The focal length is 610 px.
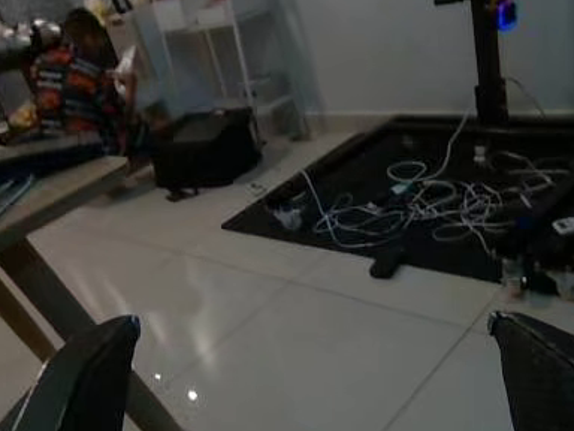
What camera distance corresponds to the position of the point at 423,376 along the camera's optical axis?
4.118 ft

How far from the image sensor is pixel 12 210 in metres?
0.695

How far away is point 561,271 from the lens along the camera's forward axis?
131.7 cm

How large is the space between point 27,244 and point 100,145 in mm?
164

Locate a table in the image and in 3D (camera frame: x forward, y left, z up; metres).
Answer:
(42, 207), at (0.671, 0.274, 0.009)

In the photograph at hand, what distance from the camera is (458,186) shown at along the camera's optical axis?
1.856 m

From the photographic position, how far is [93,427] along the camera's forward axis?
0.272 feet

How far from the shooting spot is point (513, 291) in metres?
1.388

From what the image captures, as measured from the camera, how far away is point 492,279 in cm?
146.7

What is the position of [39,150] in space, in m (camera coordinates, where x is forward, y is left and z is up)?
(0.785, 0.323, 0.085)

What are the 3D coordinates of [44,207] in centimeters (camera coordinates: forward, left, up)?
(67.0, 27.2, 0.9)

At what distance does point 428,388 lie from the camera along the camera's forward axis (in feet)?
4.014
